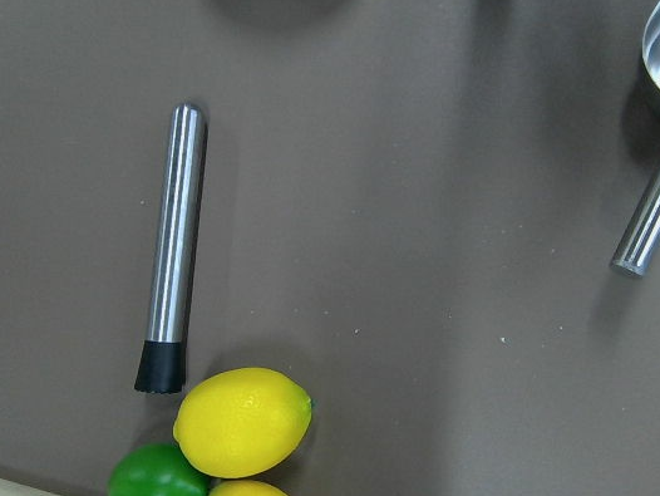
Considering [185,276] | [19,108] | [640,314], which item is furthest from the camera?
[19,108]

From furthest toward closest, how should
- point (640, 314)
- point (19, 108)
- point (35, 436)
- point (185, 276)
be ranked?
1. point (19, 108)
2. point (35, 436)
3. point (185, 276)
4. point (640, 314)

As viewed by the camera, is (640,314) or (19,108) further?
(19,108)

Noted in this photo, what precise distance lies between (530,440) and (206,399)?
0.208 meters

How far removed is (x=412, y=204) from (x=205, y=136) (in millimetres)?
163

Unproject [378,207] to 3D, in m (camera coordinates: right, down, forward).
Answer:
(0.034, -0.028, 0.403)

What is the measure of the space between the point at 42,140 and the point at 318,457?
0.327 meters

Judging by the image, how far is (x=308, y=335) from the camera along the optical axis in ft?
1.333

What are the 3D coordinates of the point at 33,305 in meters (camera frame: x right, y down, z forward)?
(-0.231, 0.045, 0.460)

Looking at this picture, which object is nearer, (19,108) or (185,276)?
(185,276)

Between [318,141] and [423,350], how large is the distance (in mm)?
165

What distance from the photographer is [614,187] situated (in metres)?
0.367

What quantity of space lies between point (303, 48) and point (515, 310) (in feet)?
0.784

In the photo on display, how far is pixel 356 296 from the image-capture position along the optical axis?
0.401 metres

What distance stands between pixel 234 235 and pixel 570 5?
279 millimetres

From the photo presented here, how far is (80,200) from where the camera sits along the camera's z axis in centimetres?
45.8

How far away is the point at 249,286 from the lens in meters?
0.420

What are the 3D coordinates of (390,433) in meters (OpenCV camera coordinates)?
(0.041, 0.125, 0.386)

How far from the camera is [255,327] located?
0.416 metres

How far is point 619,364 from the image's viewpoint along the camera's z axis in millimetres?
357

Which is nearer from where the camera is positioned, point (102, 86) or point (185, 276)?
point (185, 276)

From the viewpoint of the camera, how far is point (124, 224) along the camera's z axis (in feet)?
1.468

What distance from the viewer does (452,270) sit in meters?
0.387
